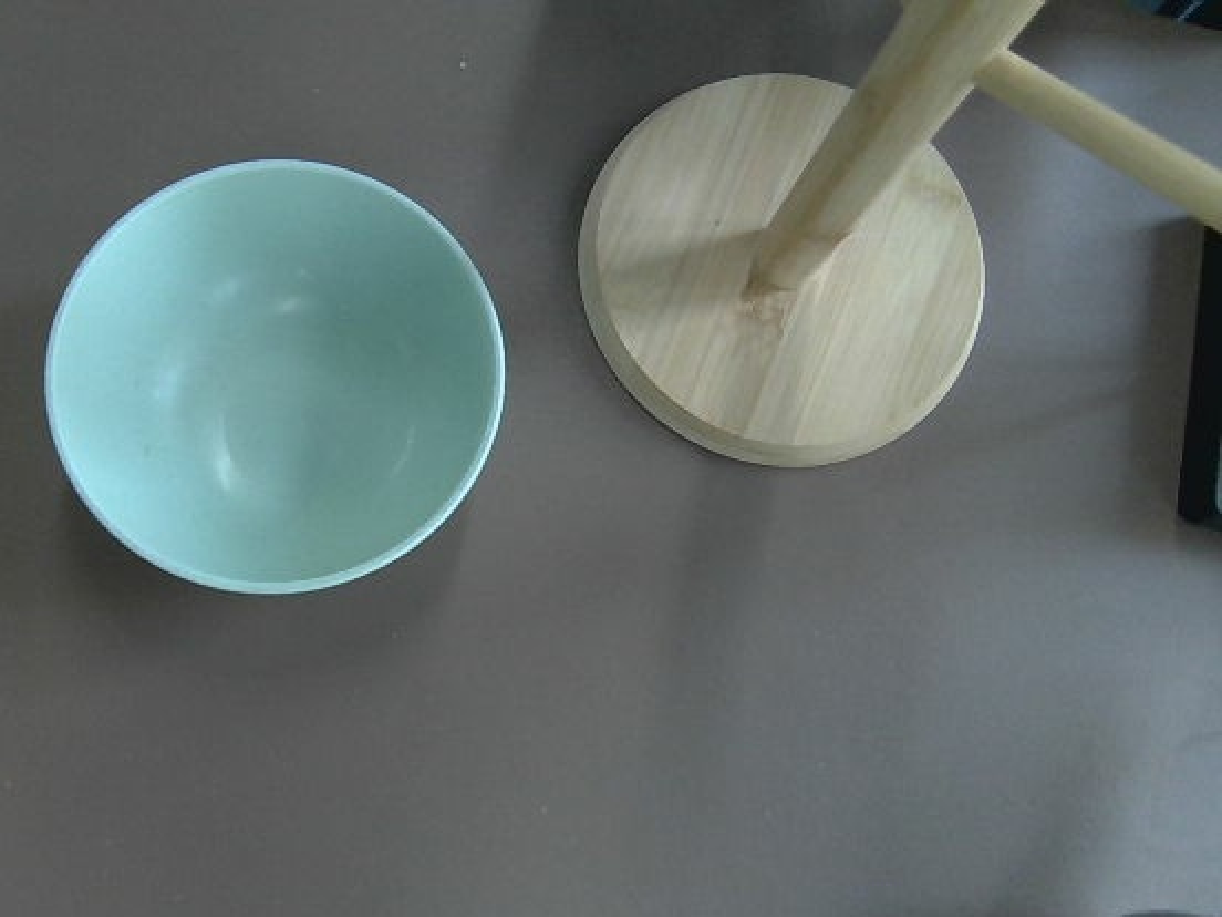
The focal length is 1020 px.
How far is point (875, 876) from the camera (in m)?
0.345
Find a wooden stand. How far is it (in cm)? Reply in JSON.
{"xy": [782, 271], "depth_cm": 35.7}
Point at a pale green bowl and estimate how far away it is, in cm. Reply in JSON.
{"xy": [275, 355], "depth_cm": 35.2}
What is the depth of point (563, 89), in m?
0.391
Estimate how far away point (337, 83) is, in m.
0.385
